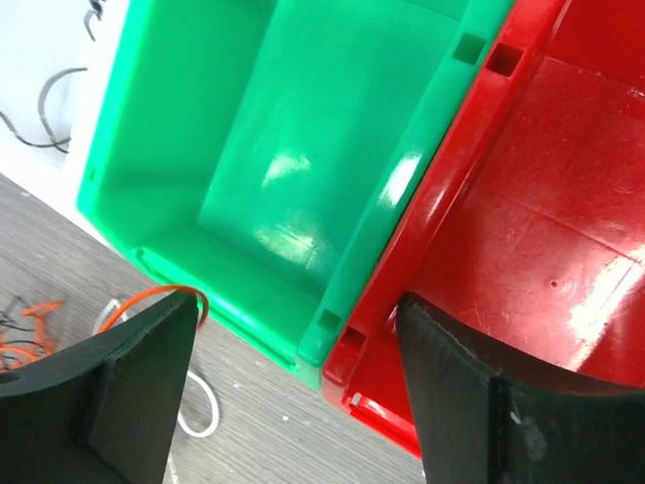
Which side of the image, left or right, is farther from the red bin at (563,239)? left
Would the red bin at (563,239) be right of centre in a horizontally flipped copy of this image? no
